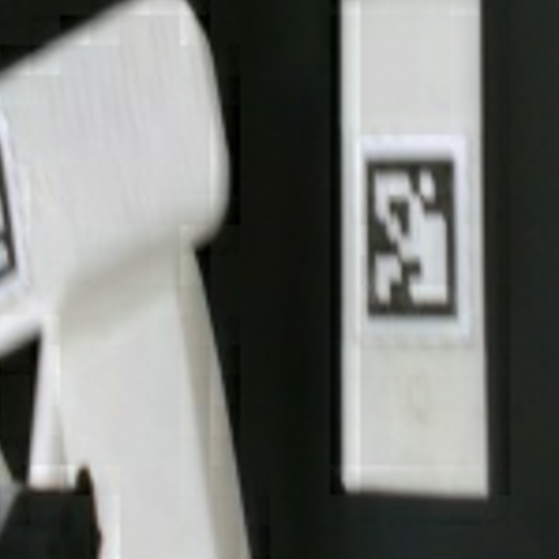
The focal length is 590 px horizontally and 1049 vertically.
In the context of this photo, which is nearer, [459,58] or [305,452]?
[459,58]

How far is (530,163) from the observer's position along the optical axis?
0.155 m

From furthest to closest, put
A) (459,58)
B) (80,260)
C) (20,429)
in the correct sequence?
1. (20,429)
2. (80,260)
3. (459,58)

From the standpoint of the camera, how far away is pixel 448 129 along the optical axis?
128mm

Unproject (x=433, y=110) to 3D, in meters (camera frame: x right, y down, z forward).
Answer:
(0.034, -0.021, 0.129)

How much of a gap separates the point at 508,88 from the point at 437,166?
4.1cm

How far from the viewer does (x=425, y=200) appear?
0.129 metres

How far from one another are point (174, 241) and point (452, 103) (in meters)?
0.068

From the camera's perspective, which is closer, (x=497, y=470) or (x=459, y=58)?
(x=459, y=58)

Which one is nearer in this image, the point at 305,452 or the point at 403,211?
the point at 403,211

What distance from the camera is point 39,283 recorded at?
150 millimetres

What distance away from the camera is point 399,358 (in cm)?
12.9

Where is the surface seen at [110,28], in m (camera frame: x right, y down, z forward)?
(-0.042, -0.035, 0.148)

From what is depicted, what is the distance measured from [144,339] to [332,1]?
2.88 inches

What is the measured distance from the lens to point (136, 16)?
0.147 metres

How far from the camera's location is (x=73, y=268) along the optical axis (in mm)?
149

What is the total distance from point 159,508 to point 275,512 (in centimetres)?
3.8

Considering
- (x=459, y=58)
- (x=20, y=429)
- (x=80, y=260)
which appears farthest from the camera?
(x=20, y=429)

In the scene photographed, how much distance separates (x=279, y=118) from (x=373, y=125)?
0.133 ft

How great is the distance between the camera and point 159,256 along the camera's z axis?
142mm

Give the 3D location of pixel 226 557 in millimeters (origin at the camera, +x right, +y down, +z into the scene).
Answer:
(-12, 36, 142)

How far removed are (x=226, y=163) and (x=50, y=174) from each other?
4.3cm

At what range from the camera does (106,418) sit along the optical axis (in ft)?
0.451
